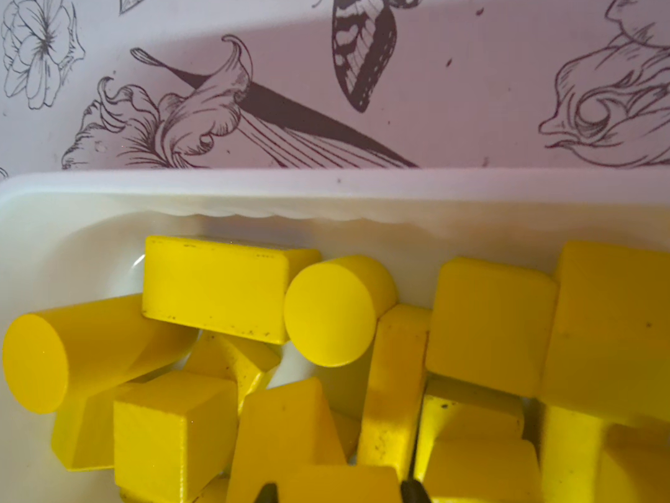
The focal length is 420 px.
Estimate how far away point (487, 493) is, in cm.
10.1
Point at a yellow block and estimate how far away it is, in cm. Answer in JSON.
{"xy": [215, 286], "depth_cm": 14.1}
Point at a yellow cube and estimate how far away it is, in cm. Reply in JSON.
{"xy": [496, 302], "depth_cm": 10.9}
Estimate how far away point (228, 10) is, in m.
0.166
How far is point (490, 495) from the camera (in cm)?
10.1
